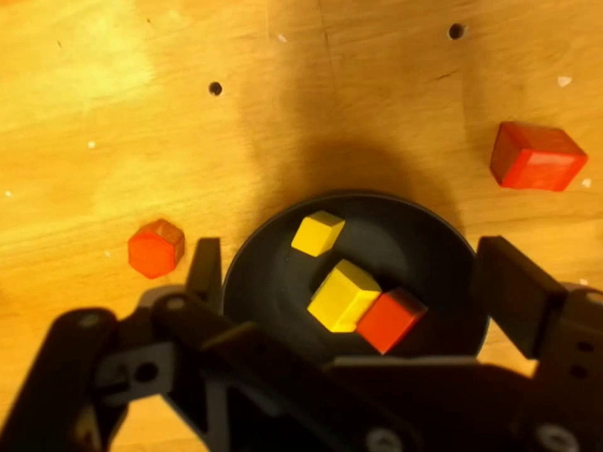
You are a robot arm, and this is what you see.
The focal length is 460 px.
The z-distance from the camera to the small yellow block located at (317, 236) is 31.4 cm.
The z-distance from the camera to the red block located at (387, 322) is 32.2 cm.
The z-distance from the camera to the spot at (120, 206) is 34.4 cm.
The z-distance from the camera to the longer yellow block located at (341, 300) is 32.1 cm.
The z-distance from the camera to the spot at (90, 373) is 8.6 cm.
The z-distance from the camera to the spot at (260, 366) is 8.5 cm.
